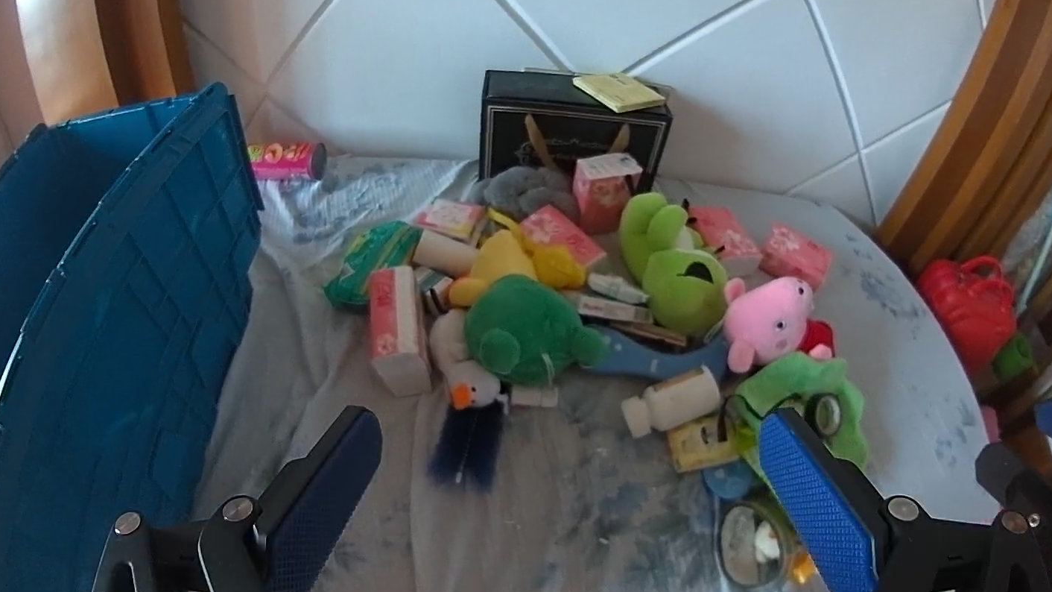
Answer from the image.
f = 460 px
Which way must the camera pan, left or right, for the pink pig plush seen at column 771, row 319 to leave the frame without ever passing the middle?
Left
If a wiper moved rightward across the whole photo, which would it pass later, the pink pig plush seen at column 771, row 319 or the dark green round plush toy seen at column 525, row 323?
The pink pig plush
